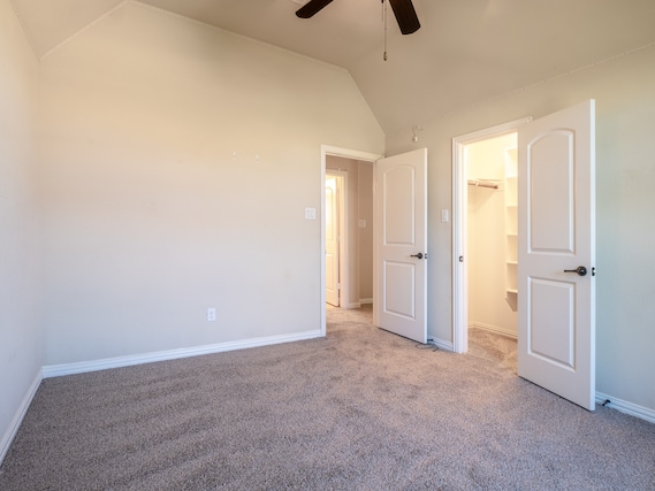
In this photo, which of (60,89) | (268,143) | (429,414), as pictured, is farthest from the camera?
(268,143)

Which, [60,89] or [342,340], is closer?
[60,89]

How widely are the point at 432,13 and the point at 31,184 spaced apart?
3.22 metres

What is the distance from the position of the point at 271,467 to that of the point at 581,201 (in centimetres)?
246

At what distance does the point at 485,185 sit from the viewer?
3.88 meters

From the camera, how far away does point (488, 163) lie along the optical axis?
13.2ft

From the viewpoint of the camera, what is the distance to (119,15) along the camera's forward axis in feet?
8.97

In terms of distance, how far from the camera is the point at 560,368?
94.1 inches

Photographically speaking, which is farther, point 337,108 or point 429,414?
point 337,108

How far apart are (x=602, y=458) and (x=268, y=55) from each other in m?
3.97

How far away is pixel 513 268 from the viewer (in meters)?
3.83

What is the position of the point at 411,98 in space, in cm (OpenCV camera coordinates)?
(88, -154, 354)

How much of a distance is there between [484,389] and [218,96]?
334 centimetres

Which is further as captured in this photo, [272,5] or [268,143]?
[268,143]

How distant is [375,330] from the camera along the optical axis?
158 inches

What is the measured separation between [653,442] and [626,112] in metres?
1.98

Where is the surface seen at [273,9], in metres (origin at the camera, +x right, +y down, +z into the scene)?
(-0.45, -1.98, 2.83)

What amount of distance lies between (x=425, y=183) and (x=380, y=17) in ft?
5.04

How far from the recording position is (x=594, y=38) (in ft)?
7.34

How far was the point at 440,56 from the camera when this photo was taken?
9.78 feet

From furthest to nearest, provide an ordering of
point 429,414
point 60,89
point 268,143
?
point 268,143 → point 60,89 → point 429,414

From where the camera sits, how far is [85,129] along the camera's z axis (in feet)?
8.68

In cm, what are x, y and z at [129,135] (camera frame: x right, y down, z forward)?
(-165, -92, 280)
